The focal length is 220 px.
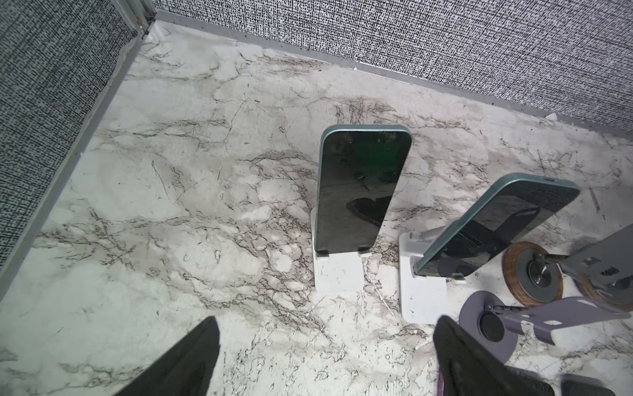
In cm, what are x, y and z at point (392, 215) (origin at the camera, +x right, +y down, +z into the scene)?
(10.3, 1.9, 33.0)

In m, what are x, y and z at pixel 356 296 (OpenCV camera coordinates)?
(0.044, 0.116, 0.290)

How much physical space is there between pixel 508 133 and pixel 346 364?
0.454 metres

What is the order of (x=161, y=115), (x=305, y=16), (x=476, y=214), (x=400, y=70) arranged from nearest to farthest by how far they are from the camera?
(x=476, y=214) → (x=161, y=115) → (x=305, y=16) → (x=400, y=70)

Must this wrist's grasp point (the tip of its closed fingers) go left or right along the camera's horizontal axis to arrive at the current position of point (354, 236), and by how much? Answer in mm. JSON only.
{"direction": "right", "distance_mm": 34}

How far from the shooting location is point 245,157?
326 millimetres

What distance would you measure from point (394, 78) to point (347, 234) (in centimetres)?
31.8

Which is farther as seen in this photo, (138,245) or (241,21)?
(241,21)

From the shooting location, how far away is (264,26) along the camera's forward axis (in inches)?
15.92

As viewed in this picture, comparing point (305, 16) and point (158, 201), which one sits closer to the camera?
point (158, 201)

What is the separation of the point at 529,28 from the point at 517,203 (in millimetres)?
358

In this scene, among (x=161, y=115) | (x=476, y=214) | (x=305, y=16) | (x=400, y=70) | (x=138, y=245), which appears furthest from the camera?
(x=400, y=70)

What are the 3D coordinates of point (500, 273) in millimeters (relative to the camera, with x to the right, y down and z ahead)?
(262, 99, 326)

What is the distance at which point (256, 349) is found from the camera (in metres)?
0.258

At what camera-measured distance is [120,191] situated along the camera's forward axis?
28.9 cm

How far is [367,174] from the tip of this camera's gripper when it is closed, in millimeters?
119

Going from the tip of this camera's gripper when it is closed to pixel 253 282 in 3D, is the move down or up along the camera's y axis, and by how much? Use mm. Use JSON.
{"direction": "down", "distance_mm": 45}

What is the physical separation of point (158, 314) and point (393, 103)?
17.56 inches

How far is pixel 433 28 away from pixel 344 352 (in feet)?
1.583

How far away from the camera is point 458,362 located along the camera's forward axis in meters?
0.077

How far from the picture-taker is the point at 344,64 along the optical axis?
1.321 ft

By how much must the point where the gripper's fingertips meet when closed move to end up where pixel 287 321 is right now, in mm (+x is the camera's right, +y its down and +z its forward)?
(-44, 87, 176)

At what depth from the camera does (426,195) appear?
0.347 metres

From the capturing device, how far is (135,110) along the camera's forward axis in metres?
0.323

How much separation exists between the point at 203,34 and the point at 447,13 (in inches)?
15.90

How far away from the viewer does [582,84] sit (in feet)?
1.328
